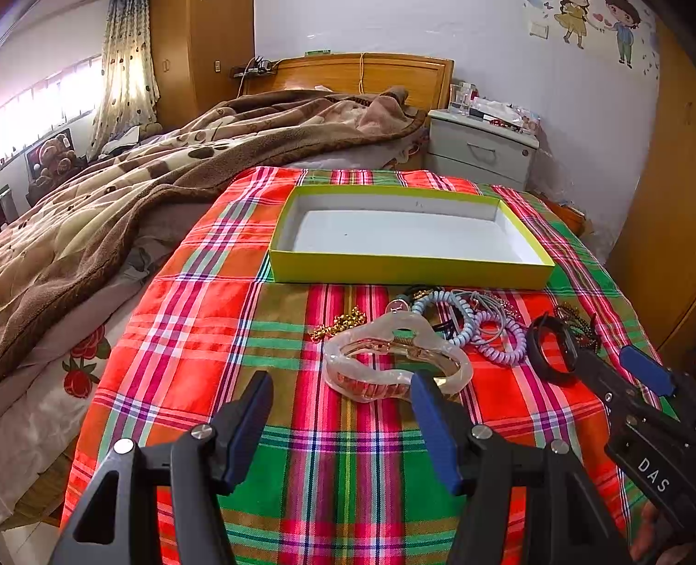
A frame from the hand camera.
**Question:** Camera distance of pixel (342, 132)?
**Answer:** Roughly 704 mm from the viewpoint.

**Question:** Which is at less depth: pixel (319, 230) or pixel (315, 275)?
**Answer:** Closer: pixel (315, 275)

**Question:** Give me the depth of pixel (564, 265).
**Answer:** It's about 288 mm away.

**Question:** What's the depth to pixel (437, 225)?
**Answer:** About 333 mm.

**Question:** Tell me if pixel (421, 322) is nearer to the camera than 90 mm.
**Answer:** No

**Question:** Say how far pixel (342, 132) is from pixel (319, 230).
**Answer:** ~529 mm

